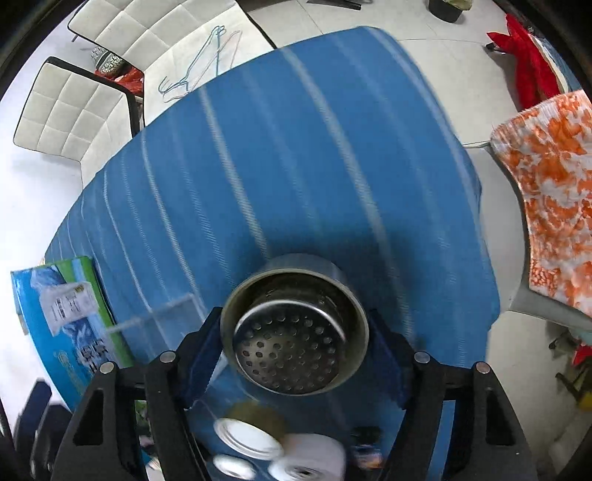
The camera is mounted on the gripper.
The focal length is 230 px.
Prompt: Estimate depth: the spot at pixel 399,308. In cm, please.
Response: 10.8 cm

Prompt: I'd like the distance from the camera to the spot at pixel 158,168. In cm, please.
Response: 12.7 cm

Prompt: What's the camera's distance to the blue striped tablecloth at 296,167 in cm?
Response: 10.9 cm

